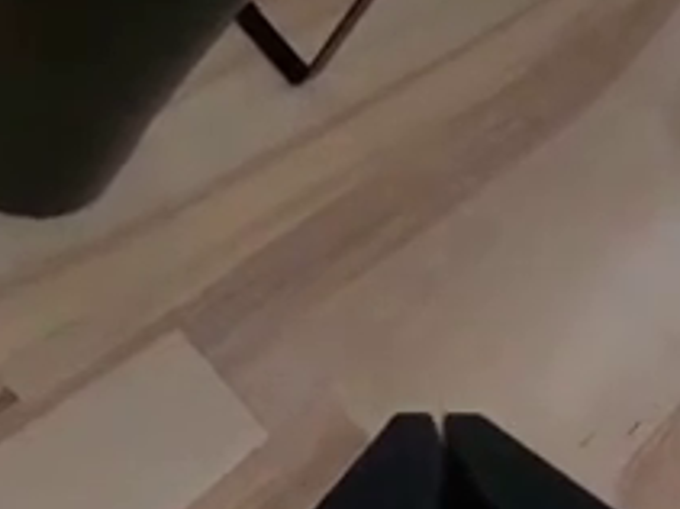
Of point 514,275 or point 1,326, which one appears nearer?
point 1,326

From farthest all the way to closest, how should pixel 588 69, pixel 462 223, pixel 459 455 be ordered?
1. pixel 588 69
2. pixel 462 223
3. pixel 459 455

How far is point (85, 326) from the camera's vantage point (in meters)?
0.284

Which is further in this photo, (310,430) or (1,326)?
(310,430)

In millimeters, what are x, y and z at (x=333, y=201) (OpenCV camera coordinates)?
(-2, -17, 350)

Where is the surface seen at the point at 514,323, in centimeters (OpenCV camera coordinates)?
(6.0, 2.4, 36.2)

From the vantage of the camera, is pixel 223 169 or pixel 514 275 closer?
pixel 223 169

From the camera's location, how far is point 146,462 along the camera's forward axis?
0.897ft

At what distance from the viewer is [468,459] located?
9.1cm

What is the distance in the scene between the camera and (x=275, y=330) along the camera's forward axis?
0.313 m

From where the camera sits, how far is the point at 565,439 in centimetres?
34.6

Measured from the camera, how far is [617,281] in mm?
398

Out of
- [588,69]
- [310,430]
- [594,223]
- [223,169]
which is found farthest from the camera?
[588,69]

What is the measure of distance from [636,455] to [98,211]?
0.199 meters

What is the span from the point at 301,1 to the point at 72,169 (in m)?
0.144

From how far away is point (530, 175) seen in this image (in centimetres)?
40.4

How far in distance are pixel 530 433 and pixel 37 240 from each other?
0.167m

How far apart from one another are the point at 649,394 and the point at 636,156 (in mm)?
115

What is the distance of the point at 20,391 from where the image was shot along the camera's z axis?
267mm

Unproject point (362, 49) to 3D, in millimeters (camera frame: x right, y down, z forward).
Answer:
(8, -76, 394)

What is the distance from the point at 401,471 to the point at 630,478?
286 millimetres

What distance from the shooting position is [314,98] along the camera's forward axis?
1.212 feet

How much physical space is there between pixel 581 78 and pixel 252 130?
6.80 inches
